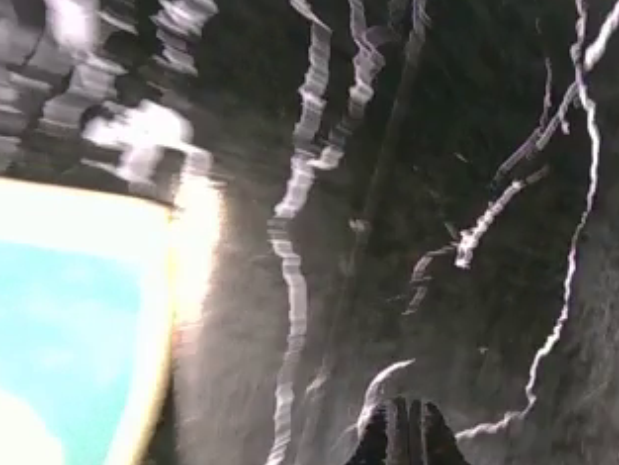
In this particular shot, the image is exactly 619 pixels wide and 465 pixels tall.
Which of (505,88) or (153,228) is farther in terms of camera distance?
(153,228)

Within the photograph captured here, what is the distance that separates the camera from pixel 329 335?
21.7 centimetres

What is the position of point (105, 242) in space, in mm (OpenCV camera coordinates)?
(-55, 3, 223)

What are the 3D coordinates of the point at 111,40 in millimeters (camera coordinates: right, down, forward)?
(-52, -51, 223)

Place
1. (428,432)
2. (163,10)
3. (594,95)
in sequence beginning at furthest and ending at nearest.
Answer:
(163,10) → (594,95) → (428,432)

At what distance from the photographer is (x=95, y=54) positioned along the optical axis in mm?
224

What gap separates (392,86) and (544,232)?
0.184 feet

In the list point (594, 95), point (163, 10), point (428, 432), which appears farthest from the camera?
point (163, 10)

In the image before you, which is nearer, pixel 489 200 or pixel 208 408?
pixel 489 200

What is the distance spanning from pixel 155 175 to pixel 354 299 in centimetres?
6.5

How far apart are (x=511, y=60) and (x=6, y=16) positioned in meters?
0.136

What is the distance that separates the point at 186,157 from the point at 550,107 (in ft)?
0.324

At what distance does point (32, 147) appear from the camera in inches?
9.06

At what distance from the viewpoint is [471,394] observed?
0.210 m

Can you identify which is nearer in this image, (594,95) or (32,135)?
(594,95)

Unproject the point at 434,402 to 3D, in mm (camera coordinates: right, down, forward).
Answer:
(35, 48, 213)

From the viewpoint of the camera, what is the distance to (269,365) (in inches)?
8.73

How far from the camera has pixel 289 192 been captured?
0.710 feet

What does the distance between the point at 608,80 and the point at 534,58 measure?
0.065 feet

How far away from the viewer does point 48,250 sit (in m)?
0.225

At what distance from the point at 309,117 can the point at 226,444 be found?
0.096m

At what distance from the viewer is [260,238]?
0.219 m

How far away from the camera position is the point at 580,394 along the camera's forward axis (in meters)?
0.204
